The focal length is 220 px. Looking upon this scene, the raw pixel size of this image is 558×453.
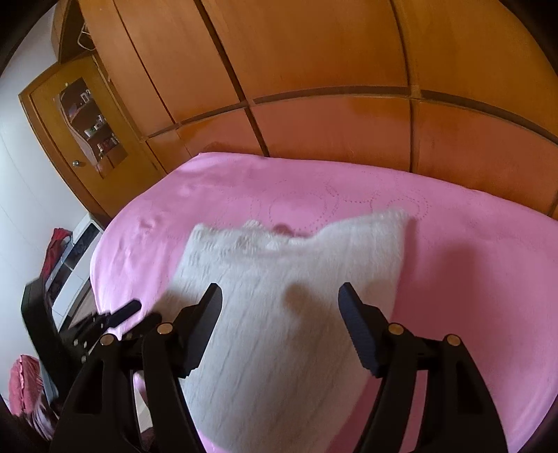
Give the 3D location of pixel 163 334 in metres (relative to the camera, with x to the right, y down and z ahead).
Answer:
(-0.046, 0.041, 0.071)

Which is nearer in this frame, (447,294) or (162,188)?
(447,294)

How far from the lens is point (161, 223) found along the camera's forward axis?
0.46m

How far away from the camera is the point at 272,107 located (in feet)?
1.39

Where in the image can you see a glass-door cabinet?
(91, 129)

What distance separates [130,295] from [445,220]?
56.0 centimetres

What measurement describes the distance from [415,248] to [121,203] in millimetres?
2497

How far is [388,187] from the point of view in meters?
0.34

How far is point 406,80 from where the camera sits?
23.3cm

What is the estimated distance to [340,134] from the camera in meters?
0.40

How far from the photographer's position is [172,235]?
0.42 m

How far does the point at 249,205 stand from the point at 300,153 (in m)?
0.19

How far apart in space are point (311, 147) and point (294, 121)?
72 millimetres

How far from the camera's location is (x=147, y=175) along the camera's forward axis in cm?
200.5

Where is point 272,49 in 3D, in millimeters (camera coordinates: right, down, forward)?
(-11, -346, 294)

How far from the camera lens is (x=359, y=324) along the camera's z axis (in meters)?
0.09

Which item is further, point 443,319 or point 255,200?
point 255,200

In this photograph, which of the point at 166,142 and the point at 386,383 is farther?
the point at 166,142
